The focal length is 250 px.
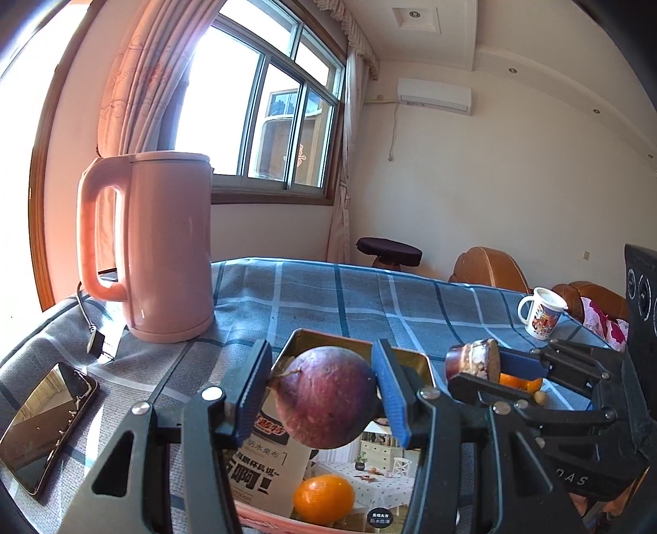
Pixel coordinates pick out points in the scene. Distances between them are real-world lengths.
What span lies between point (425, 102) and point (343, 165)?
117.9 centimetres

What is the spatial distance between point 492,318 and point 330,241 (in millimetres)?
2149

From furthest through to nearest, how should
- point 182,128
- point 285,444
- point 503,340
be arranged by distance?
1. point 182,128
2. point 503,340
3. point 285,444

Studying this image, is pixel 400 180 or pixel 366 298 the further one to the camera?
pixel 400 180

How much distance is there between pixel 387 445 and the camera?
0.181 m

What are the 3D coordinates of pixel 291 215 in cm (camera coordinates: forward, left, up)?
(185.0, 22.7, 49.4)

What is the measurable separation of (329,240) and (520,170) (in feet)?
7.258

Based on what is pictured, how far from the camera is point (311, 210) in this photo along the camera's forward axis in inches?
82.80

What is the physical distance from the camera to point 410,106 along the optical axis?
2.082 metres

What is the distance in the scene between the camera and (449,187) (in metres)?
2.167

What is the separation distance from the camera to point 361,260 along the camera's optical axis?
8.553 feet

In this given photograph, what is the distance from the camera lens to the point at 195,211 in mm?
266

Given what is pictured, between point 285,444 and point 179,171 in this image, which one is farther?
point 179,171

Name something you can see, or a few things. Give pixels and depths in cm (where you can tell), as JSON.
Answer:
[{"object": "phone", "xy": [45, 423]}, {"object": "gold-rimmed tin tray", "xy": [357, 349]}, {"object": "pink kettle", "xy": [164, 247], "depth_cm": 24.4}, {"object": "round purple passion fruit", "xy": [327, 397], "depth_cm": 9.2}]

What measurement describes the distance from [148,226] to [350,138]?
233.7cm

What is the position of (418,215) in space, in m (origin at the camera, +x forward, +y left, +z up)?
(2.380, -0.997, 0.673)

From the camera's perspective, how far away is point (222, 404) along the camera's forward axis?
0.237 ft

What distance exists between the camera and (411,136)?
218.3 cm
